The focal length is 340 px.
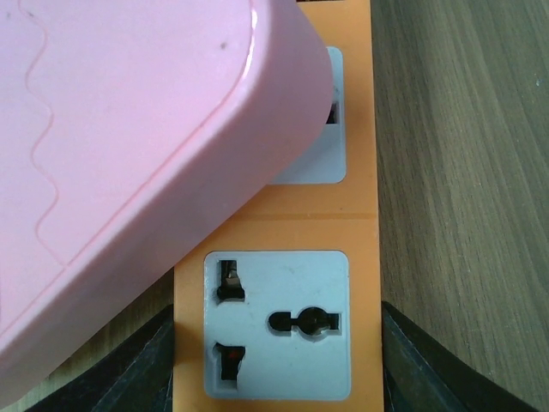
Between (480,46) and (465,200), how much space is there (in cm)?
6.5

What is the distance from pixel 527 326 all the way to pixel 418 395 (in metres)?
0.07

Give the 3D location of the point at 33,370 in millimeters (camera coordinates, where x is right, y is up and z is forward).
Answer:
(-55, -37, 75)

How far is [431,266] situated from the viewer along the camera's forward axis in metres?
0.11

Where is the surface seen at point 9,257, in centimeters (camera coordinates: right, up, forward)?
(-5.2, -1.0, 6.4)

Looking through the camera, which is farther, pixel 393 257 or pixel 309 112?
pixel 393 257

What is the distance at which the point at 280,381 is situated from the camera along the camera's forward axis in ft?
0.25

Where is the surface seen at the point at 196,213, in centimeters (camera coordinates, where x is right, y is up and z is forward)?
(-1.6, -0.1, 6.8)

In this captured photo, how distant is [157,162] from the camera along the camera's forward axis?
57 mm

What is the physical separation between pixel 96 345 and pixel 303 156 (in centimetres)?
9.5

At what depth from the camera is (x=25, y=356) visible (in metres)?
0.07

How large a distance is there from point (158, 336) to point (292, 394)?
3.3 cm

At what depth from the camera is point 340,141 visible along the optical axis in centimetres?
8.4

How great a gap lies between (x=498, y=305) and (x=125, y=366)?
111 mm

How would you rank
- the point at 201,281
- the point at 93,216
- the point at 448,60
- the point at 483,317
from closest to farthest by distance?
the point at 93,216 < the point at 201,281 < the point at 483,317 < the point at 448,60

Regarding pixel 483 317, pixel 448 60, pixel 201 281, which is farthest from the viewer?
pixel 448 60

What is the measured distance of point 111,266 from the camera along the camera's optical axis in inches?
2.52

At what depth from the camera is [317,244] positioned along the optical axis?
80 mm

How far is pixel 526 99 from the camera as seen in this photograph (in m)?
0.13

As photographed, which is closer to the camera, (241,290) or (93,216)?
(93,216)

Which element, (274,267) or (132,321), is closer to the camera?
(274,267)

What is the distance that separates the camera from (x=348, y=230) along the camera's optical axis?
81 mm
